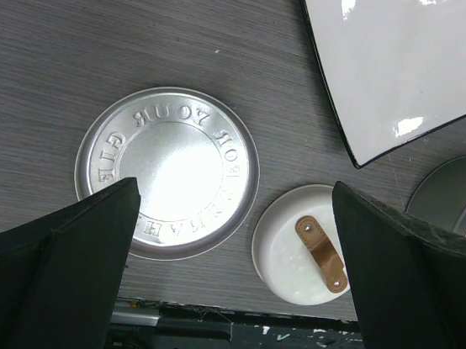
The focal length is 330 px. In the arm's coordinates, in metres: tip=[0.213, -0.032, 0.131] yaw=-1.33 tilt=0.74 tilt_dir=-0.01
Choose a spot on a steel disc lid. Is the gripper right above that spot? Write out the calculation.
Steel disc lid: pixel (173, 138)
Going straight down, the gripper lands at: (203, 144)
Offset right in the picture ≈ -0.023 m
Offset up in the picture ≈ 0.006 m
Picture right, in the arm's axes = (cos(yaw), sin(yaw)) = (cos(-1.33), sin(-1.33)) = (0.238, -0.971)
Picture up, in the arm's axes = (-sin(yaw), cos(yaw)) = (0.971, 0.238)
Move = offset right × picture right + offset up × picture up = -0.023 × (0.238, -0.971) + 0.006 × (0.971, 0.238) = (0.000, 0.024) m
Goal = tip + move = (0.213, -0.032) + (0.000, 0.024) = (0.213, -0.008) m
Length of the move = √(0.000² + 0.024²) = 0.024 m
Lined up (within 0.02 m)? 0.024 ≥ 0.02, so no
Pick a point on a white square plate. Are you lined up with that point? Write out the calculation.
White square plate: pixel (409, 20)
Going straight down, the gripper lands at: (203, 144)
Offset right in the picture ≈ 0.166 m
Offset up in the picture ≈ 0.102 m
Picture right, in the arm's axes = (cos(yaw), sin(yaw)) = (cos(-1.33), sin(-1.33)) = (0.238, -0.971)
Picture up, in the arm's axes = (-sin(yaw), cos(yaw)) = (0.971, 0.238)
Move = offset right × picture right + offset up × picture up = 0.166 × (0.238, -0.971) + 0.102 × (0.971, 0.238) = (0.139, -0.137) m
Goal = tip + move = (0.213, -0.032) + (0.139, -0.137) = (0.352, -0.169) m
Length of the move = √(0.139² + (-0.137)²) = 0.195 m
Lined up (within 0.02 m)? 0.195 ≥ 0.02, so no
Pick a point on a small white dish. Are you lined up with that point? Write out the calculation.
Small white dish: pixel (283, 262)
Going straight down, the gripper lands at: (203, 144)
Offset right in the picture ≈ 0.064 m
Offset up in the picture ≈ -0.097 m
Picture right, in the arm's axes = (cos(yaw), sin(yaw)) = (cos(-1.33), sin(-1.33)) = (0.238, -0.971)
Picture up, in the arm's axes = (-sin(yaw), cos(yaw)) = (0.971, 0.238)
Move = offset right × picture right + offset up × picture up = 0.064 × (0.238, -0.971) + (-0.097) × (0.971, 0.238) = (-0.079, -0.085) m
Goal = tip + move = (0.213, -0.032) + (-0.079, -0.085) = (0.134, -0.117) m
Length of the move = √((-0.079)² + (-0.085)²) = 0.116 m
Lined up (within 0.02 m)? 0.116 ≥ 0.02, so no
